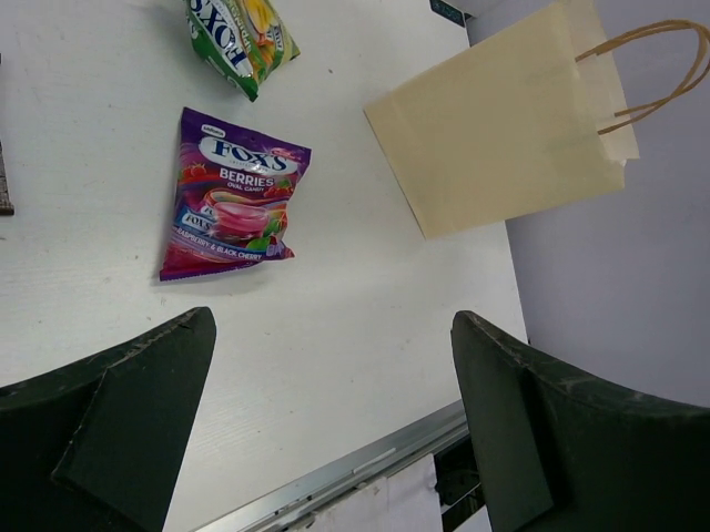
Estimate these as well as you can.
- Checking: how far is pixel (227, 416) from pixel (135, 161)? Use centimeters.
- 25.3 centimeters
- Range to pixel (293, 246)? Use centimeters.
- 49.7 centimeters
- Compute the norm of the vector from pixel (80, 154) to pixel (290, 101). Use centimeters.
- 24.9 centimeters
- Depth of pixel (538, 307) from the viewer? Use centimeters.
- 86.0 centimeters
- Camera distance of pixel (80, 154)? Use centimeters.
- 36.6 centimeters
- Which one is closer up, pixel (290, 101) or pixel (219, 371)?
- pixel (219, 371)
